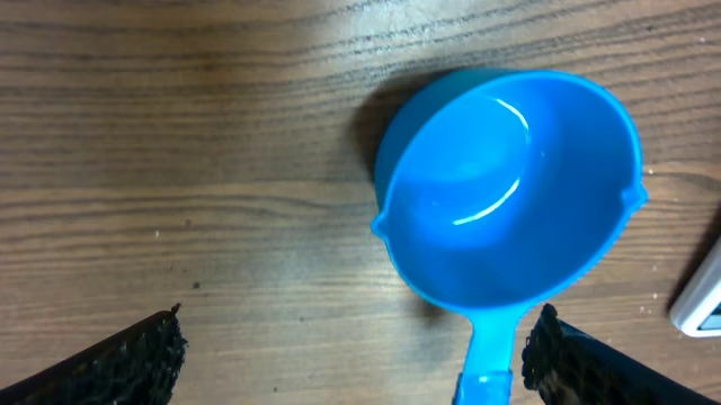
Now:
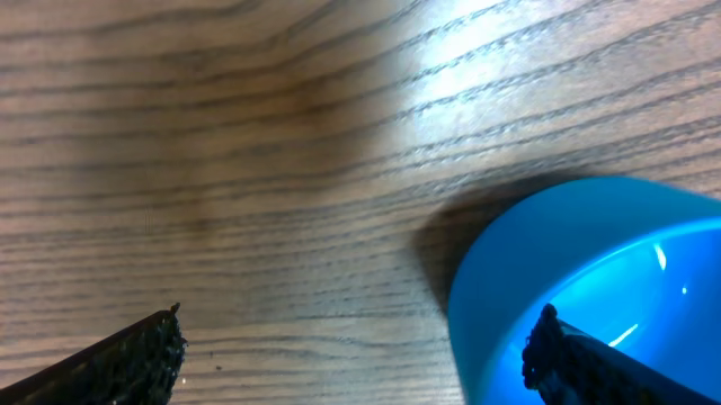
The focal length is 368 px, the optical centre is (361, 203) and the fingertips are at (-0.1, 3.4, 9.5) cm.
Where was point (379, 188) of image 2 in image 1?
[326, 69]
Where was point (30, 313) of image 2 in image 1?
[14, 165]
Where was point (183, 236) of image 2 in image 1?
[161, 100]
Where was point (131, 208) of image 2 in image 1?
[115, 71]
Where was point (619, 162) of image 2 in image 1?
[506, 63]
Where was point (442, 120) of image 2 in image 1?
[378, 16]
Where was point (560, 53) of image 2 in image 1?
out of view
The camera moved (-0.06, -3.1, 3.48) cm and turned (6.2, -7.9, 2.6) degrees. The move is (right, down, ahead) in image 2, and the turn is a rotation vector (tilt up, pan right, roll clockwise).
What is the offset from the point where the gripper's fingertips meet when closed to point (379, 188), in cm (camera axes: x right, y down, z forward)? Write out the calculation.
In image 1: (326, 69)
Lens distortion: small
Corrected for the turn = (326, 69) rotated by (-6.2, 7.9, -2.6) degrees = (372, 114)
Disparity in y = 114 - 188 = -74 px
Pixels from centre = 114 - 203 = -89 px
Depth = (focal length * move down - pixels from centre * move ahead) / disparity = (368 * (-3.1) - (-89) * 3.48) / (-74) = (-1140.8 - (-309.72)) / (-74) = -831.08 / (-74) = 11.2 cm
Right of the camera = (x - centre x) * depth / focal length = (379 - 361) * 11.2 / 368 = 0.5 cm
Down from the camera = (y - centre y) * depth / focal length = (188 - 203) * 11.2 / 368 = -0.5 cm
Offset = (right, down, depth) - fingertips = (0.5, -0.5, 11.2) - (-0.1, 3.4, 9.5) = (0.6, -3.9, 1.7) cm
Is that point where the fingertips would close? no
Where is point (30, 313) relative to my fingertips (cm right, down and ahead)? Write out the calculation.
In image 1: (14, 165)
Lens distortion: small
Corrected for the turn = (14, 165) rotated by (-6.2, 7.9, -2.6) degrees = (100, 220)
Disparity in y = 220 - 313 = -93 px
Pixels from centre = 220 - 203 = 17 px
Depth = (focal length * move down - pixels from centre * move ahead) / disparity = (368 * (-3.1) - 17 * 3.48) / (-93) = (-1140.8 - 59.16) / (-93) = -1199.96 / (-93) = 12.9 cm
Right of the camera ≈ -11.8 cm
Down from the camera ≈ 3.9 cm
Offset = (right, down, depth) - fingertips = (-11.8, 3.9, 12.9) - (-0.1, 3.4, 9.5) = (-11.7, 0.5, 3.4) cm
Is that point where the fingertips would close? no
